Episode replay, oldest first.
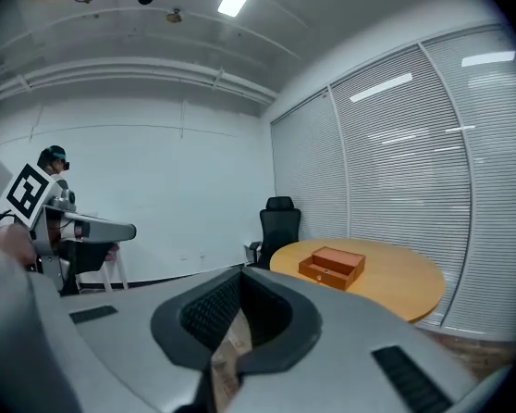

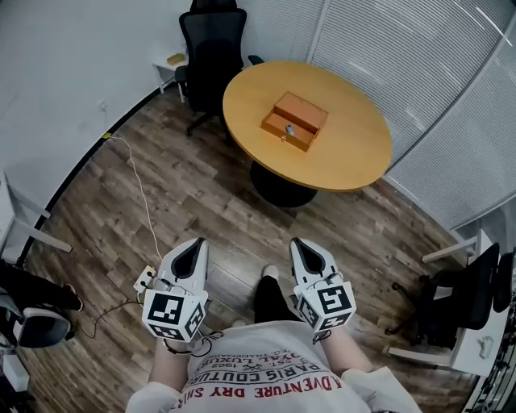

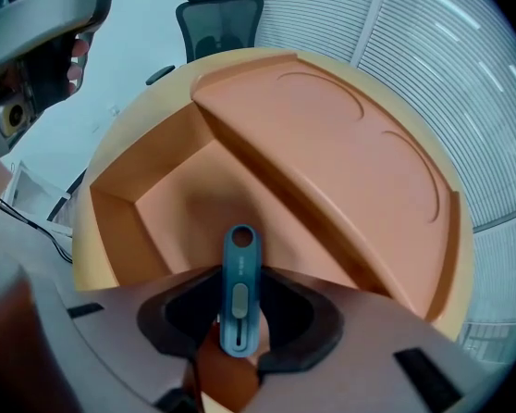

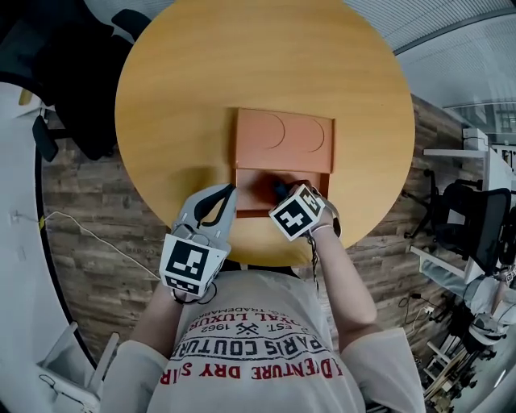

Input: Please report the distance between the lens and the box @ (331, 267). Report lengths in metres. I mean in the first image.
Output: 0.64m
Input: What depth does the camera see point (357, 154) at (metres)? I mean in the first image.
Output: 1.17m
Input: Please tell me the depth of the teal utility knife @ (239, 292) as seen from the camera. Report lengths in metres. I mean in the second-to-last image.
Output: 0.09m
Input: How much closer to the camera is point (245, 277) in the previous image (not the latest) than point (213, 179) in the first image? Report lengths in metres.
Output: 1.87m
